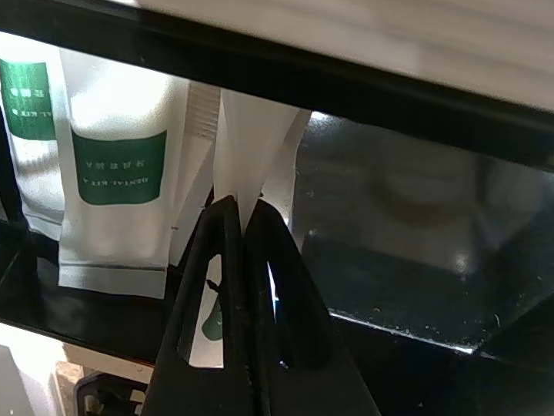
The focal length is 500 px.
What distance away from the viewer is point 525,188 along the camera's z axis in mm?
165

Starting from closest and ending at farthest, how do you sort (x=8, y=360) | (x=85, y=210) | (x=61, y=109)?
(x=61, y=109)
(x=85, y=210)
(x=8, y=360)

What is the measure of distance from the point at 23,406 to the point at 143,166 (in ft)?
3.49

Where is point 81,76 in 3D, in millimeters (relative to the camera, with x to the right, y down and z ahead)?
(-48, -32, 118)

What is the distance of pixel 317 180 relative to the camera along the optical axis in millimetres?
170

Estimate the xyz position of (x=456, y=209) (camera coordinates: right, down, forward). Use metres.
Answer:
(0.057, 0.001, 0.173)

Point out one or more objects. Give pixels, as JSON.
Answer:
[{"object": "slim white packet", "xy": [252, 152]}]

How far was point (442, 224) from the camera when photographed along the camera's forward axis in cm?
17.8

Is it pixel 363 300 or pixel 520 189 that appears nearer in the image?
pixel 520 189

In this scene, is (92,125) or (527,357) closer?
(92,125)

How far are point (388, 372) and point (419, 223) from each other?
66mm

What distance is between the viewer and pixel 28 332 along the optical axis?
0.577ft

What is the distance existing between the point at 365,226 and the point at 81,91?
106mm

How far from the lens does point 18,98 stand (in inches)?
5.25

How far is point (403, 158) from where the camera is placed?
162 mm

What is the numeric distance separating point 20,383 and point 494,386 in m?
0.95

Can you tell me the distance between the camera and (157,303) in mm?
195

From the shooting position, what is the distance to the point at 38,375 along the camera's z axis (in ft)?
2.84
